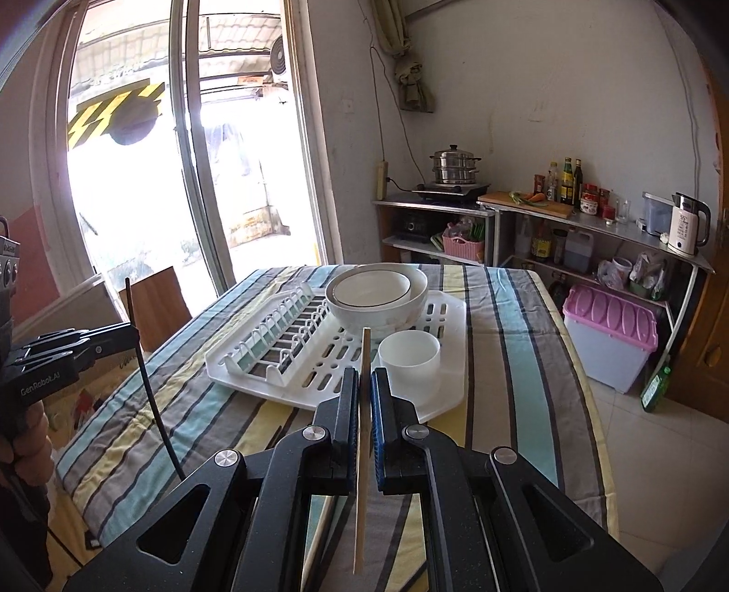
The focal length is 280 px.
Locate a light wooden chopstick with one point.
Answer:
(364, 360)

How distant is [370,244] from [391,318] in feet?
4.601

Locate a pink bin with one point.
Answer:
[612,337]

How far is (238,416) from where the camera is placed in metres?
0.315

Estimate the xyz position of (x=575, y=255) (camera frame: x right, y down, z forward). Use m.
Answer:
(1.098, -0.221, 1.163)

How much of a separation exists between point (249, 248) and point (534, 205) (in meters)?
3.143

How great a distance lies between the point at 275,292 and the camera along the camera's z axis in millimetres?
629

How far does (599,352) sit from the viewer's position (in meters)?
0.933

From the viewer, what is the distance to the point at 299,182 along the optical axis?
1500mm

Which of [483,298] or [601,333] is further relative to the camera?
[601,333]

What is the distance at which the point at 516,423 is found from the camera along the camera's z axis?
261 mm

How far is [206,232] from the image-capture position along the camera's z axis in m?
1.145

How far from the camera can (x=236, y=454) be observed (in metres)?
0.063

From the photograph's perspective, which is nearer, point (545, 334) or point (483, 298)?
point (545, 334)

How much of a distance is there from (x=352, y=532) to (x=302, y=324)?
36.0 centimetres

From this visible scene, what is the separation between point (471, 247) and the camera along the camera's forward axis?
1313mm

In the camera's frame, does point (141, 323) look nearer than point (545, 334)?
No

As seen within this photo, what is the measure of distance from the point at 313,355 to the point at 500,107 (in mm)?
1691

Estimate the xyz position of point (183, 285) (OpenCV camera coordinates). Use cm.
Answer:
(-86.6, -5.8, 116.1)
